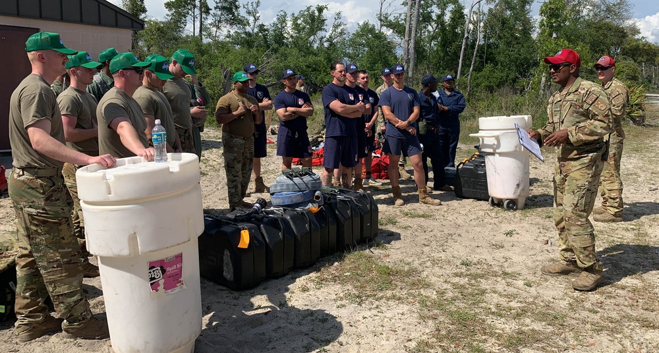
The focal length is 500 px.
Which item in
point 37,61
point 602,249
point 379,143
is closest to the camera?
point 37,61

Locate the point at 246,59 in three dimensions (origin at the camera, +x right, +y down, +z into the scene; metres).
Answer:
(-4.56, -6.40, 27.14)

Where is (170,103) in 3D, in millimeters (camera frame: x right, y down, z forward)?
(-1854, -848, 5777)

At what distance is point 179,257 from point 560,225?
12.6 ft

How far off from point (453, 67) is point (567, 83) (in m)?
34.7

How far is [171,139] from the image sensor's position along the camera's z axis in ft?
16.4

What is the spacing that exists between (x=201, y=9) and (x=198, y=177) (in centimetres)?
3928

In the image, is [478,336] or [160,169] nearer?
[160,169]

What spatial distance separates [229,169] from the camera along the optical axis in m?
6.88

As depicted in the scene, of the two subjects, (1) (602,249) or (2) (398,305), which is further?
(1) (602,249)

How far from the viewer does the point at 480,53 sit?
37.2 m

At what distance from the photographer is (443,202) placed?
8031mm

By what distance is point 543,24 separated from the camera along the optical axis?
22797 millimetres

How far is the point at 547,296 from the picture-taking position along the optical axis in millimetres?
4559

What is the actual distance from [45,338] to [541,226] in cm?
580

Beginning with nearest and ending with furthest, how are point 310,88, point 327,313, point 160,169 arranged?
point 160,169 → point 327,313 → point 310,88

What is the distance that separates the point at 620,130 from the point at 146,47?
28.6 metres

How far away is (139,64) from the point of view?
3.95m

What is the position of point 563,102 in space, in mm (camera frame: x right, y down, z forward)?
(2246, -713, 4770)

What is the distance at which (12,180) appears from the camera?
3482 millimetres

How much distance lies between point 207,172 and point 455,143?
193 inches

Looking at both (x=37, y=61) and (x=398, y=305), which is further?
(x=398, y=305)

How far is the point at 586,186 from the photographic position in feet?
15.2
